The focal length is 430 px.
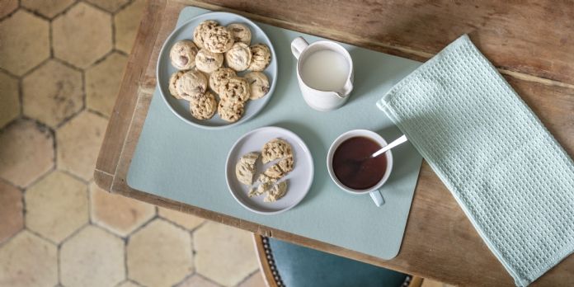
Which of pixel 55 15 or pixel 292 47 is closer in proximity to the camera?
pixel 292 47

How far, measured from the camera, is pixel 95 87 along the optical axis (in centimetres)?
151

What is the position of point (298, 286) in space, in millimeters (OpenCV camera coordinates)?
(25, 320, 961)

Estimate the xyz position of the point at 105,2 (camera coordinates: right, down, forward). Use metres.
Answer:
(-0.64, -0.50, 1.53)

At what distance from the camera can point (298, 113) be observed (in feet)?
2.63

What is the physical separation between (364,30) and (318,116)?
0.19m

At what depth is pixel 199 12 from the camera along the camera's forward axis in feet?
2.75

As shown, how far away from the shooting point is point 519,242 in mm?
738

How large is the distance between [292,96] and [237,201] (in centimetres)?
22

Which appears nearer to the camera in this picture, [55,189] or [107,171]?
[107,171]

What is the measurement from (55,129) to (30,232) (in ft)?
1.18

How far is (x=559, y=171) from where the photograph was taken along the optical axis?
748 millimetres

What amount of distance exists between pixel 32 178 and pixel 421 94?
1.34 metres

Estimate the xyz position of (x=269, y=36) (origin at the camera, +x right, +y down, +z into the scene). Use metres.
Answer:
(-0.03, -0.20, 0.82)

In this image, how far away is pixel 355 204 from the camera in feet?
2.52

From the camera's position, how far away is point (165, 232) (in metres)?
1.43

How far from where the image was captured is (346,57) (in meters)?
0.72

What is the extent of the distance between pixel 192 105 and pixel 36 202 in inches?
39.4

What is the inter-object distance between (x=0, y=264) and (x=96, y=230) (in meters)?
0.35

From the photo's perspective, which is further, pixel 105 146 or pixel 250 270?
pixel 250 270

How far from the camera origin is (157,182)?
0.81 m
